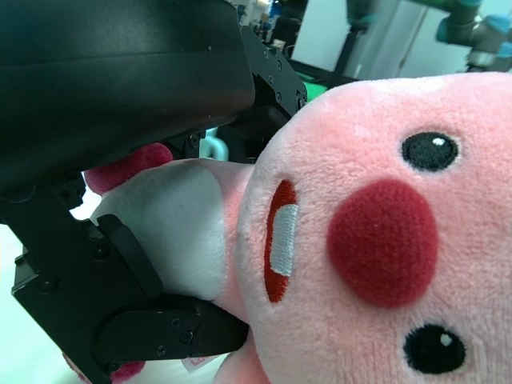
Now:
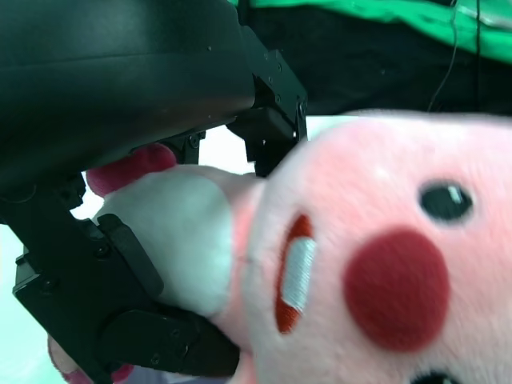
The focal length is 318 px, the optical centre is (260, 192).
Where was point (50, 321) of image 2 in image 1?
on the gripper
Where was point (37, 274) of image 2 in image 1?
on the gripper
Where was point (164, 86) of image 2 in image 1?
on the gripper
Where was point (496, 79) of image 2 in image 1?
out of view
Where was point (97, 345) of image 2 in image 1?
on the gripper
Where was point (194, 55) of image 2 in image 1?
on the gripper
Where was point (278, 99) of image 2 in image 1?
on the gripper
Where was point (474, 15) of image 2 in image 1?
out of view
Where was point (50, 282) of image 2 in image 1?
on the gripper
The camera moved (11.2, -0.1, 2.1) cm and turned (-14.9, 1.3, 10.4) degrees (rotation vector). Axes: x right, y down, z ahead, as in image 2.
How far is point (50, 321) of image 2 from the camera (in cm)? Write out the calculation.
Same point in image 1: it moves with the camera, so can't triangulate
Depth ≈ 7.3 cm
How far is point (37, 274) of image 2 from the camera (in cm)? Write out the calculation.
Same point in image 1: it moves with the camera, so can't triangulate
Depth ≈ 7.0 cm
